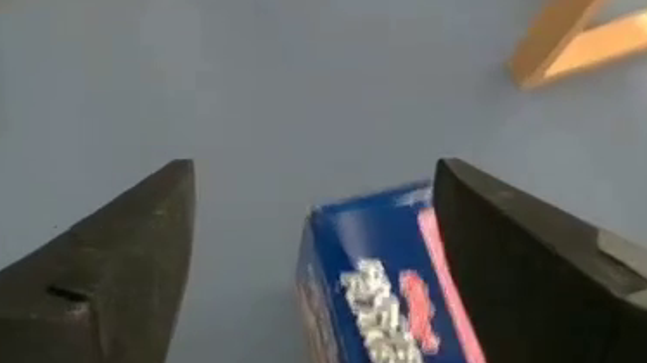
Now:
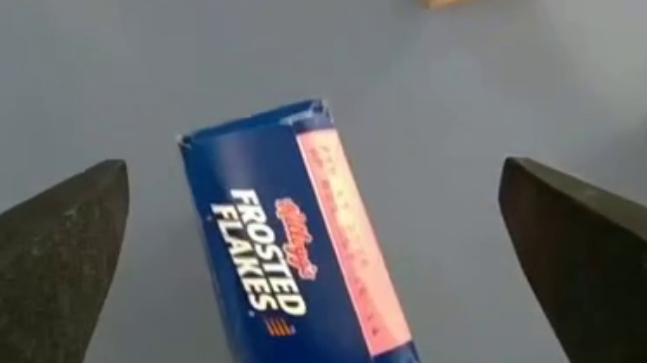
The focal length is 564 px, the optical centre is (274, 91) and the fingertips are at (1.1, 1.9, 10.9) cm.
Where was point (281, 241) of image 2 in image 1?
[405, 314]
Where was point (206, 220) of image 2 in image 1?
[334, 291]
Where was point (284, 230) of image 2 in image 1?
[408, 304]
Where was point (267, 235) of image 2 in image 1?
[392, 308]
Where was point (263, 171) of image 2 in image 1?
[387, 247]
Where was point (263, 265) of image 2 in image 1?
[388, 337]
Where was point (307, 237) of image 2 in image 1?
[430, 312]
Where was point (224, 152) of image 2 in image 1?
[350, 227]
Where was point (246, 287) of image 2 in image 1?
[371, 359]
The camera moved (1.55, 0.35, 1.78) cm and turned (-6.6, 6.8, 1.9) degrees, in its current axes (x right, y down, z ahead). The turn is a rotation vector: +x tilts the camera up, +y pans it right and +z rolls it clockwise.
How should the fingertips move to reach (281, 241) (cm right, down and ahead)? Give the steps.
In image 1: (405, 314)
Lens distortion: small
Without the rotation = (405, 314) rotated by (6.6, -6.8, -1.9) degrees = (338, 235)
Shift in x = 338 - 281 = 57 px
Pixels from centre = 338 - 274 = 64 px
Depth = (focal length · move right - pixels from centre · move ahead) / shift = (564 · 1.55 - 64 · 1.78) / 57 = (874.2 - 113.92) / 57 = 760.28 / 57 = 13.3 cm
Right of the camera = (x - centre x) · depth / focal length = (281 - 274) · 13.3 / 564 = 0.2 cm
Down from the camera = (y - centre y) · depth / focal length = (241 - 91) · 13.3 / 564 = 3.5 cm
From the fingertips = (right, down, depth) - fingertips = (0.2, 3.5, 13.3) - (1.1, 1.9, 10.9) = (-0.9, 1.6, 2.4) cm
Would the fingertips close on that exact spot? no
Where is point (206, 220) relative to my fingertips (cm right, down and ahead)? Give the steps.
In image 1: (334, 291)
Lens distortion: small
Without the rotation = (334, 291) rotated by (6.6, -6.8, -1.9) degrees = (271, 219)
Shift in x = 271 - 206 = 65 px
Pixels from centre = 271 - 274 = -3 px
Depth = (focal length · move right - pixels from centre · move ahead) / shift = (564 · 1.55 - (-3) · 1.78) / 65 = (874.2 - (-5.34)) / 65 = 879.54 / 65 = 13.5 cm
Right of the camera = (x - centre x) · depth / focal length = (206 - 274) · 13.5 / 564 = -1.6 cm
Down from the camera = (y - centre y) · depth / focal length = (220 - 91) · 13.5 / 564 = 3.1 cm
From the fingertips = (right, down, depth) - fingertips = (-1.6, 3.1, 13.5) - (1.1, 1.9, 10.9) = (-2.7, 1.2, 2.6) cm
Would the fingertips close on that exact spot? no
